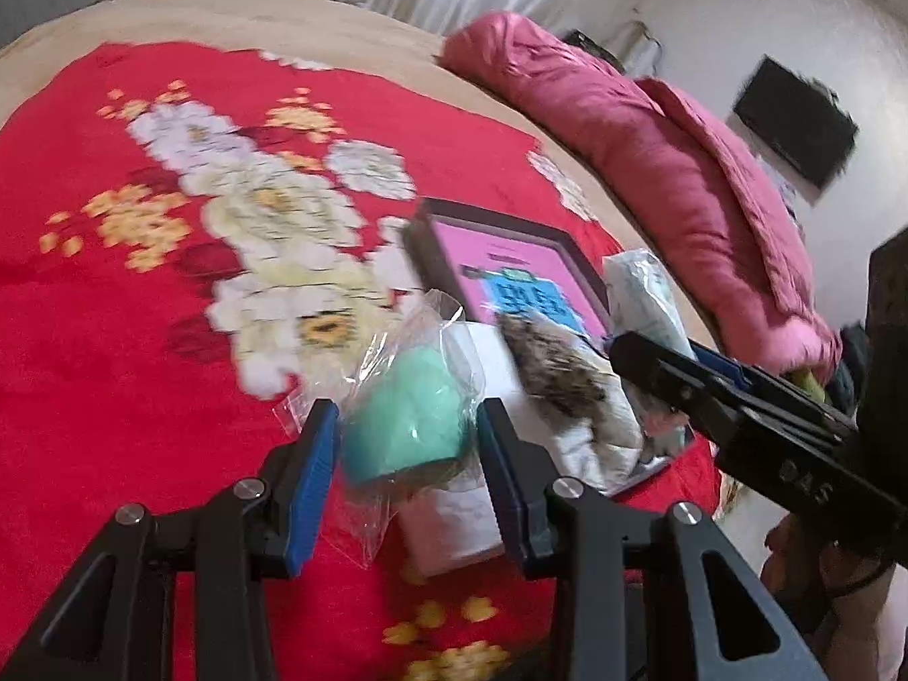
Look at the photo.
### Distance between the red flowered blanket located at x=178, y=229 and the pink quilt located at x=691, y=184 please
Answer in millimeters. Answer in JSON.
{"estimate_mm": 885}

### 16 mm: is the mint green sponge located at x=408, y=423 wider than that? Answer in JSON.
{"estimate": true}

